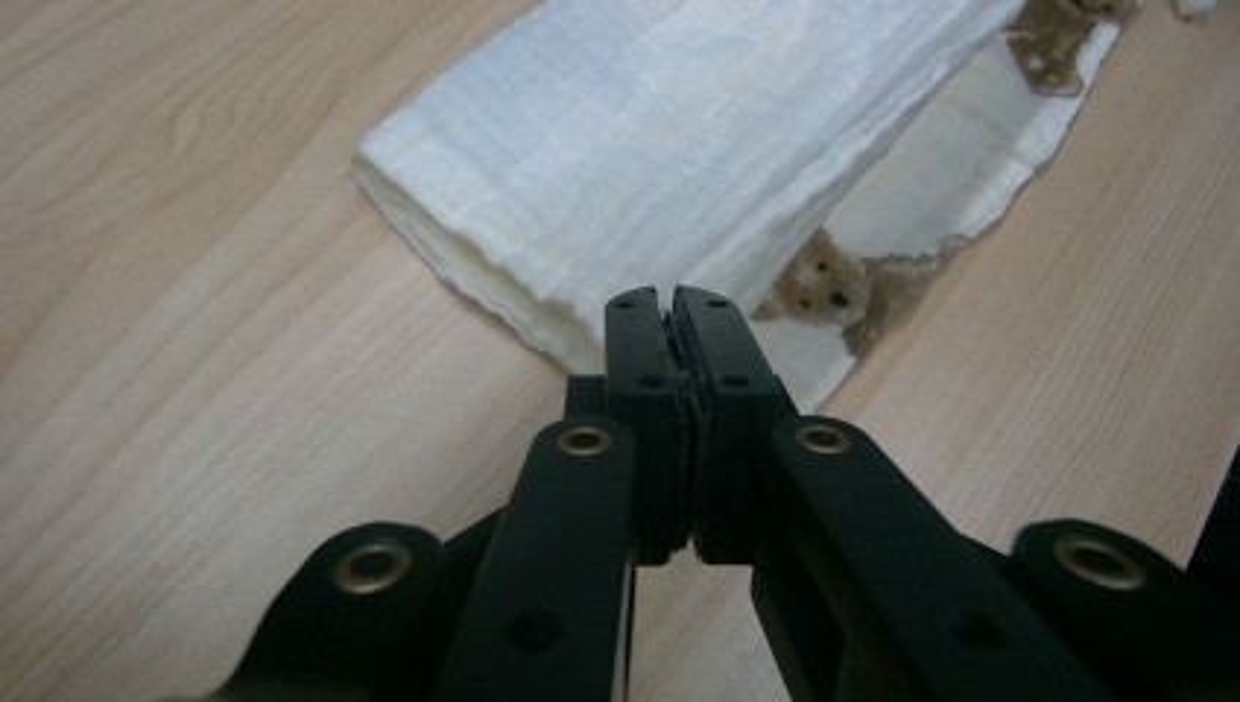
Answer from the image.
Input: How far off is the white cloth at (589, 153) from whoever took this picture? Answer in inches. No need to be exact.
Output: 7
